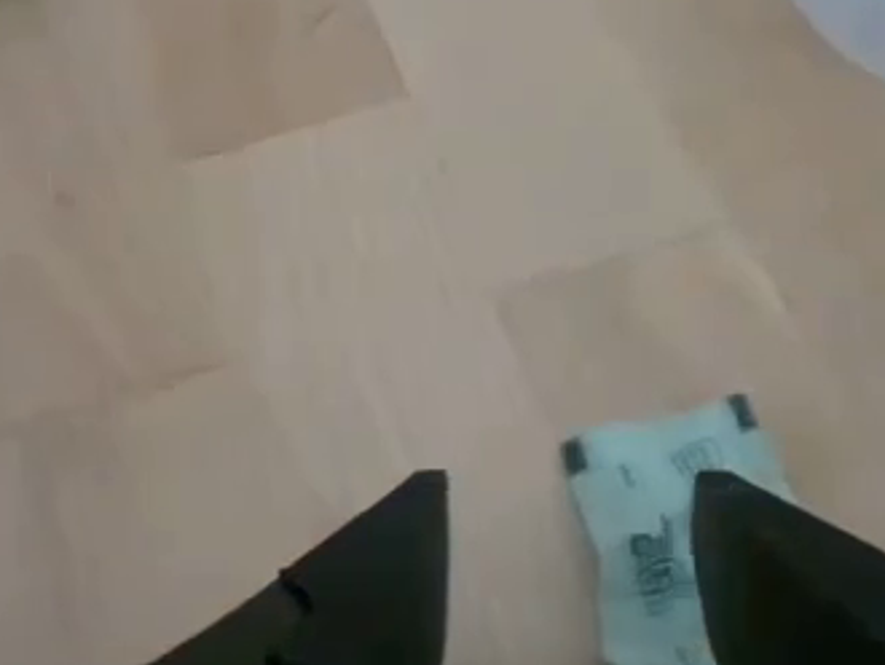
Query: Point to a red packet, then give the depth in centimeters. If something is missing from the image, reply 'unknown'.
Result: unknown
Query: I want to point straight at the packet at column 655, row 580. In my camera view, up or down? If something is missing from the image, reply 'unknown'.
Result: Down.
